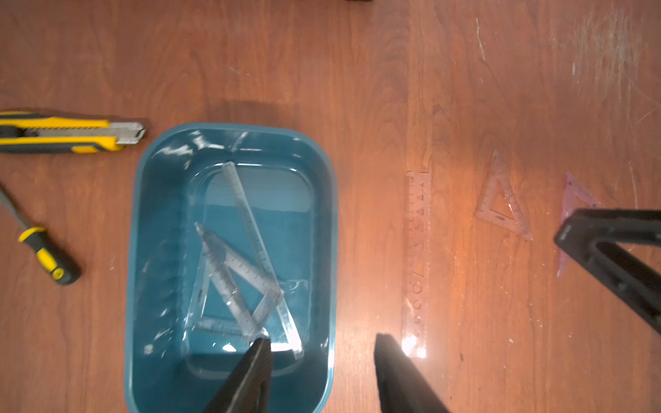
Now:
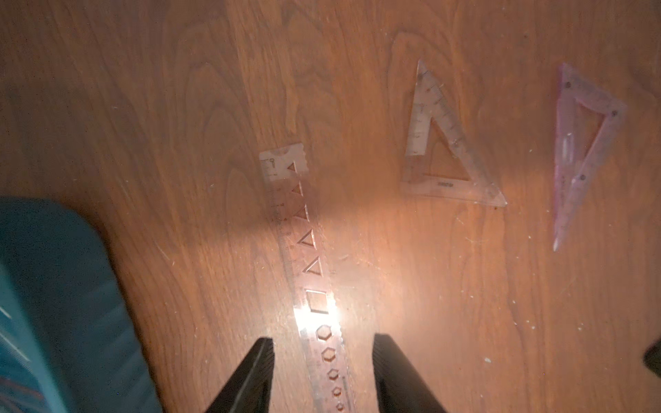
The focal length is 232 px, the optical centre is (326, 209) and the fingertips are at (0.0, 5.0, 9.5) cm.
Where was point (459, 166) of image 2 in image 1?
[509, 210]
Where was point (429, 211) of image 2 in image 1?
[489, 231]
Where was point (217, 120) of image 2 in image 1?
[389, 150]
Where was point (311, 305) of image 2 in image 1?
[414, 268]
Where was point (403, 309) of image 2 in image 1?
[465, 288]
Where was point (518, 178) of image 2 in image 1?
[540, 226]
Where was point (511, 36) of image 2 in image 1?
[542, 151]
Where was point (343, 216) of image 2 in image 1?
[442, 220]
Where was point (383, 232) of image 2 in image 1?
[461, 236]
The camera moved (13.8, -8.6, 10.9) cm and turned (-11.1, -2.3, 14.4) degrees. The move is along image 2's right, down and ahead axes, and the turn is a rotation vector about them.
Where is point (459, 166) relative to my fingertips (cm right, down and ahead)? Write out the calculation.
In image 1: (509, 210)
Lens distortion: small
With the camera's turn undone = (509, 210) rotated by (11.1, 2.3, -14.4) degrees = (520, 114)
Shift in x = 520 - 459 = 61 px
Pixels from centre = 520 - 326 = 194 px
Depth = (focal length × move right - pixels from centre × move ahead) / shift = (232 × 13.8 - 194 × 10.9) / 61 = (3201.6 - 2114.6) / 61 = 1087 / 61 = 17.8 cm
Right of the camera ≈ 10.2 cm
Down from the camera ≈ -3.1 cm
Offset = (right, down, depth) - fingertips = (10.2, -3.1, 17.8) - (0.0, 5.0, 9.5) = (10.2, -8.1, 8.3) cm
Between the fingers? no
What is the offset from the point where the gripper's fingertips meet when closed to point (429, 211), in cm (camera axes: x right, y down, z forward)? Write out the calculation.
In image 1: (489, 231)
Lens distortion: small
With the camera's turn undone = (489, 231) rotated by (11.1, 2.3, -14.4) degrees = (501, 142)
Shift in x = 501 - 429 = 72 px
Pixels from centre = 501 - 326 = 175 px
Depth = (focal length × move right - pixels from centre × move ahead) / shift = (232 × 13.8 - 175 × 10.9) / 72 = (3201.6 - 1907.5) / 72 = 1294.1 / 72 = 18.0 cm
Right of the camera = (x - centre x) × depth / focal length = (429 - 326) × 18.0 / 232 = 8.0 cm
Down from the camera = (y - centre y) × depth / focal length = (211 - 209) × 18.0 / 232 = 0.2 cm
Offset = (right, down, depth) - fingertips = (8.0, 0.2, 18.0) - (0.0, 5.0, 9.5) = (8.0, -4.8, 8.5) cm
Between the fingers? no
